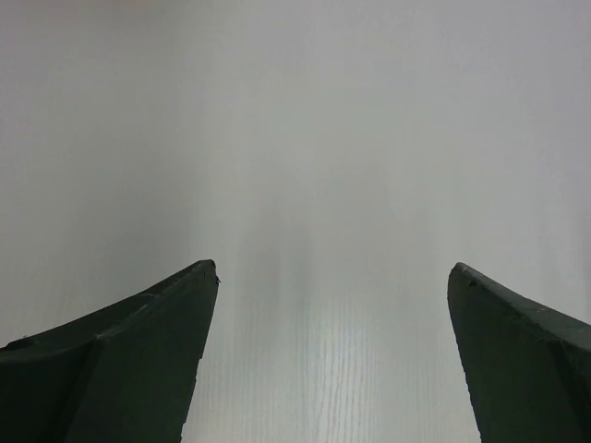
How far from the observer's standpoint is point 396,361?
319 mm

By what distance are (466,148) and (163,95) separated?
0.29 m

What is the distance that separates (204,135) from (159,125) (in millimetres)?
33

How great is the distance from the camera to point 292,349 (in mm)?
298

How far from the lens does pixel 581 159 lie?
1.476ft

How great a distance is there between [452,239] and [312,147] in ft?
0.52

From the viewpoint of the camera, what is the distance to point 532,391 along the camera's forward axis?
0.08 m

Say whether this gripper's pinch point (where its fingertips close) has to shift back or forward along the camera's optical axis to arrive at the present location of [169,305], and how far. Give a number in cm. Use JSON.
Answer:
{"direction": "back", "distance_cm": 3.7}

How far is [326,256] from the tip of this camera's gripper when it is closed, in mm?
175

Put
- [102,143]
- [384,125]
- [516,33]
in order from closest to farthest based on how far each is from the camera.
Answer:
[102,143]
[384,125]
[516,33]

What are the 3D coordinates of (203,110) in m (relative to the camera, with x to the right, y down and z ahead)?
(-0.072, -0.088, 0.323)

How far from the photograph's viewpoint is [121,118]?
11.93 inches

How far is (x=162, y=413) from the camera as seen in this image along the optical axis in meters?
0.11

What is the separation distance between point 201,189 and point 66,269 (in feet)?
0.34

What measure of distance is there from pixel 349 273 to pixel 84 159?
0.21 metres

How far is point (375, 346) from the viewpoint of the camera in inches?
12.47

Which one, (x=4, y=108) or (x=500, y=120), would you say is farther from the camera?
(x=500, y=120)

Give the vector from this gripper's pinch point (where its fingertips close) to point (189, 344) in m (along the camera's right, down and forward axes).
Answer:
(-0.045, 0.019, -0.022)

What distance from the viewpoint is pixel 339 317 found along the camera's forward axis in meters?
0.31

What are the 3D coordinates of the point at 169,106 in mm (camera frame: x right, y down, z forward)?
(-97, -89, 316)

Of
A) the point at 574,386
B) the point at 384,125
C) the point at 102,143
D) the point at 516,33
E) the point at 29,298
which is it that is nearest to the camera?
the point at 574,386

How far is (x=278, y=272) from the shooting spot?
1.013 feet

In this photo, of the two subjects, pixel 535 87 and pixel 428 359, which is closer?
pixel 428 359

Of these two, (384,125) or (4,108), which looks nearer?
(4,108)

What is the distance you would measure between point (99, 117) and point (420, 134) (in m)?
0.28

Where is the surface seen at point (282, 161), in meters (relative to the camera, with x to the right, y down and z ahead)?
(-0.010, -0.049, 0.333)

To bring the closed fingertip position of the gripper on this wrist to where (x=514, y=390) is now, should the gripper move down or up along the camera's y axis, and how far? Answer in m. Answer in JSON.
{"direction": "down", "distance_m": 0.021}
